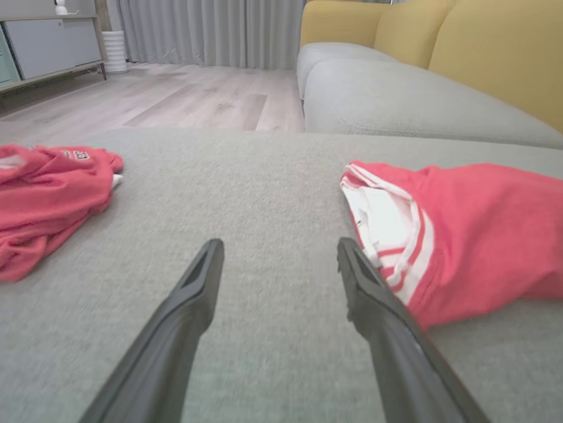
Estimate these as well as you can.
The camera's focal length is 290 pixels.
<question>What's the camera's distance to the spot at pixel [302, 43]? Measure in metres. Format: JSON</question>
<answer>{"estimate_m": 2.65}</answer>
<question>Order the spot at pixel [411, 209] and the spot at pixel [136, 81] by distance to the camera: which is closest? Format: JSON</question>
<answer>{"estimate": "spot at pixel [411, 209]"}</answer>
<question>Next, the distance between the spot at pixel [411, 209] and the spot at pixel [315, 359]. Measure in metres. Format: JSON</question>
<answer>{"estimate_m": 0.11}</answer>
